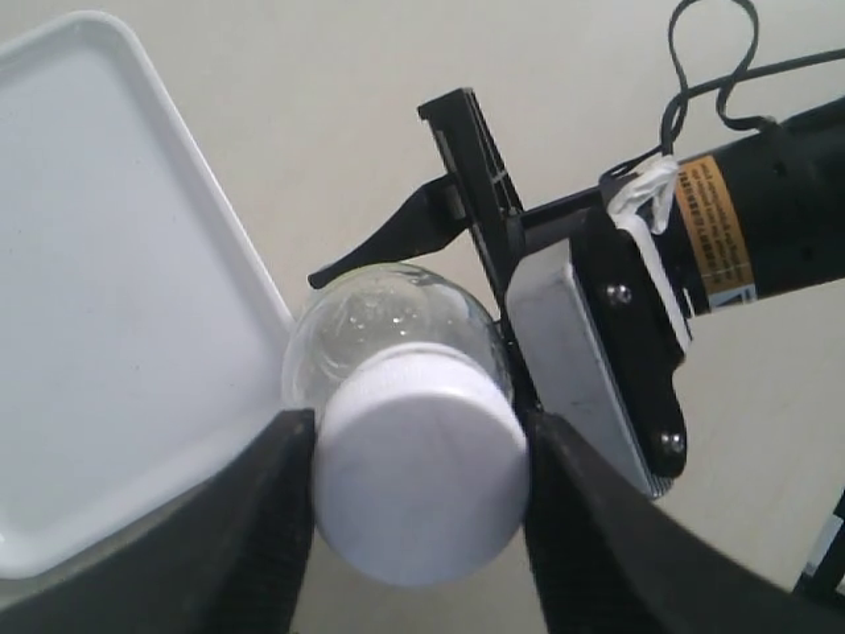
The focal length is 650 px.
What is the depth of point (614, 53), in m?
0.391
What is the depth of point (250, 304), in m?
0.355
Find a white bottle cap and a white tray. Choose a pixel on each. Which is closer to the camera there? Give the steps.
White bottle cap: at (420, 458), depth ≈ 10.3 cm
White tray: at (145, 320), depth ≈ 35.1 cm
Compare the depths: 10.3 < 35.1
Closer to the camera: white bottle cap
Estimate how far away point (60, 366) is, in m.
0.344
